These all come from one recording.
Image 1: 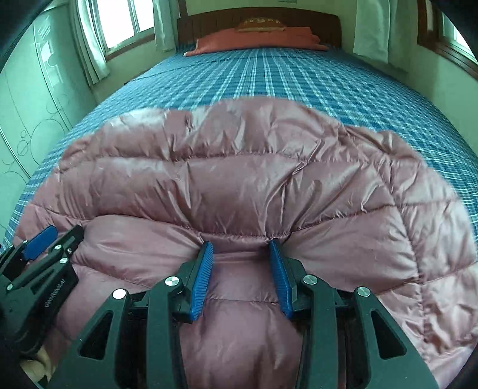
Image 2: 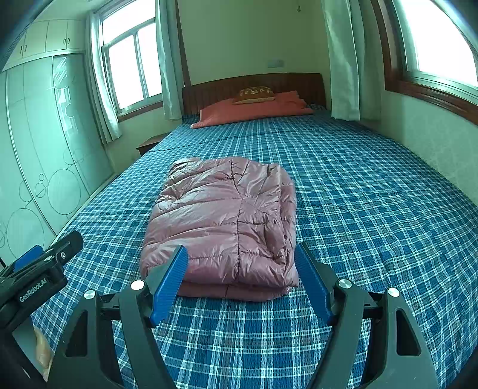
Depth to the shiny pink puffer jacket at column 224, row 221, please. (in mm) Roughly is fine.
286 millimetres.
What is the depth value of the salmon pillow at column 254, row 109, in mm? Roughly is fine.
1296 millimetres.
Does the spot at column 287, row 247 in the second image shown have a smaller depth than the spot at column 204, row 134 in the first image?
No.
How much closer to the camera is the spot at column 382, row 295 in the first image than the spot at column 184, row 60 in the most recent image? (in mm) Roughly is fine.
1320 millimetres.
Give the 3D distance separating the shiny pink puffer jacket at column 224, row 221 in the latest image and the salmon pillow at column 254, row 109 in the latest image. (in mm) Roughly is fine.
1252 millimetres.
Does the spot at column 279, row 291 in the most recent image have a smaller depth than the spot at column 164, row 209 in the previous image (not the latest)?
No.
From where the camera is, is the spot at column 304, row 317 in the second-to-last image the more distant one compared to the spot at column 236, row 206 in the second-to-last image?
No.
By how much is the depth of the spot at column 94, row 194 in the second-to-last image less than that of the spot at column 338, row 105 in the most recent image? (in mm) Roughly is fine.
700 millimetres.
